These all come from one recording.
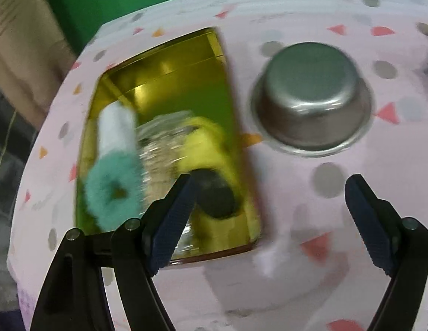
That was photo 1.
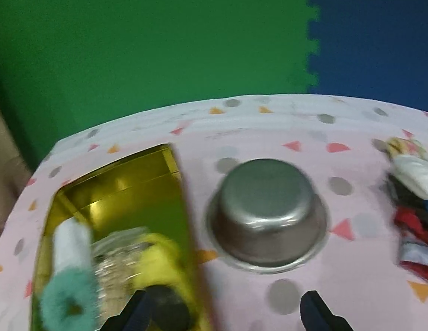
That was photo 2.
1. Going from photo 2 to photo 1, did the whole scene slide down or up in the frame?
up
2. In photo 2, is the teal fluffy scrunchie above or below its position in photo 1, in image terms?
below
